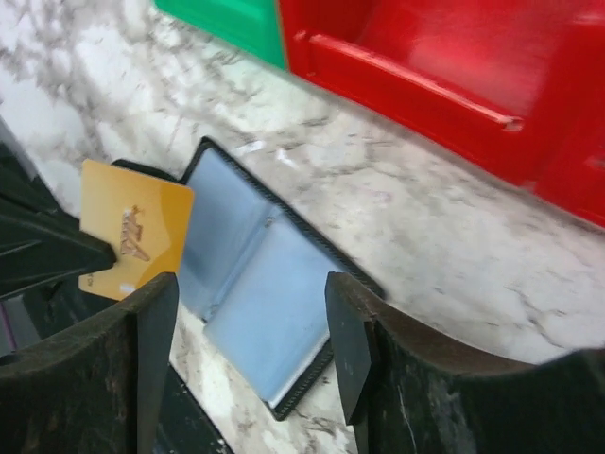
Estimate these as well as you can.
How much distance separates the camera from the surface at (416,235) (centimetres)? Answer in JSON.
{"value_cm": 20.5}
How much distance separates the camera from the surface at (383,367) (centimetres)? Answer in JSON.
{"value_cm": 8.2}
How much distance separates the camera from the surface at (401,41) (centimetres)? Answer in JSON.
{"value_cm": 20.6}
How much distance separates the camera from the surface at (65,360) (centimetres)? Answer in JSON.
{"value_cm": 6.8}
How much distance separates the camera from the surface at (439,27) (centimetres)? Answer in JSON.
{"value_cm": 19.7}
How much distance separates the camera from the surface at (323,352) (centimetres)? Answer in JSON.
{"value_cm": 22.3}
